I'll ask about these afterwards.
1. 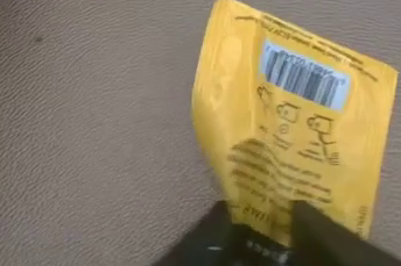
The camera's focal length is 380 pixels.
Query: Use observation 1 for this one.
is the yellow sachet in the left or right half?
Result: right
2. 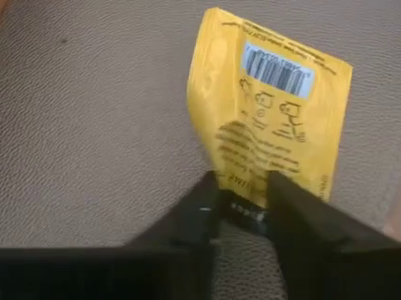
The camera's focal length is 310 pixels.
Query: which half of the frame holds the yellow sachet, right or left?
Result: right
